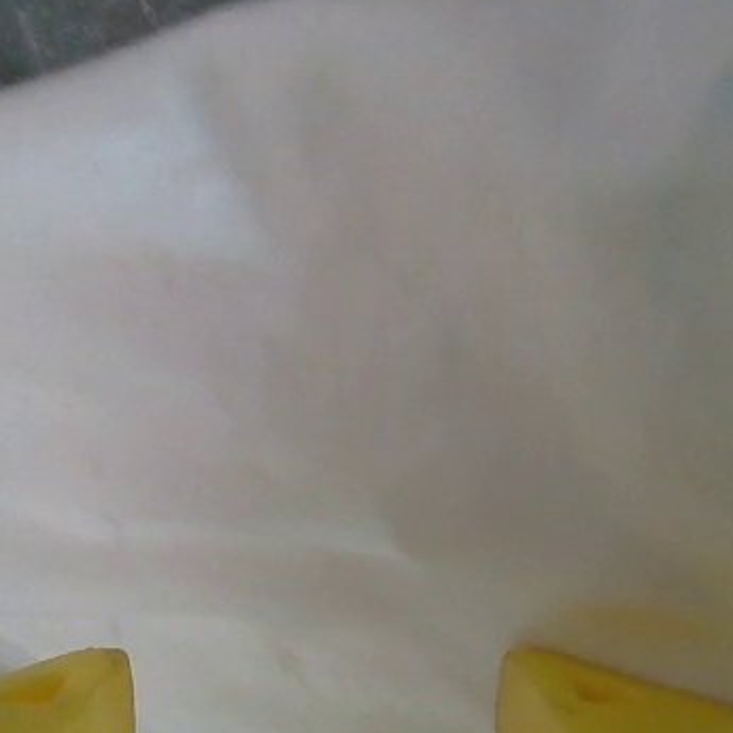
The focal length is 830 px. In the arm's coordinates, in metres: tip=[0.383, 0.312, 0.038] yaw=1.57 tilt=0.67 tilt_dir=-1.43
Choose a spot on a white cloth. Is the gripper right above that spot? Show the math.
White cloth: at (321, 349)
Going straight down, the gripper lands at: (393, 607)
Error right in the image ≈ -0.011 m
Error up in the image ≈ 0.033 m
Image right, in the arm's axes = (cos(yaw), sin(yaw)) = (cos(1.57), sin(1.57)) = (0.001, 1.000)
Image up, in the arm's axes = (-sin(yaw), cos(yaw)) = (-1.000, 0.001)
Move = error right × image right + error up × image up = -0.011 × (0.001, 1.000) + 0.033 × (-1.000, 0.001) = (-0.033, -0.011) m
Target = tip + move = (0.383, 0.312) + (-0.033, -0.011) = (0.350, 0.301) m
Distance to move = √((-0.033)² + (-0.011)²) = 0.035 m
Lined up (within 0.02 m)? 0.035 ≥ 0.02, so no
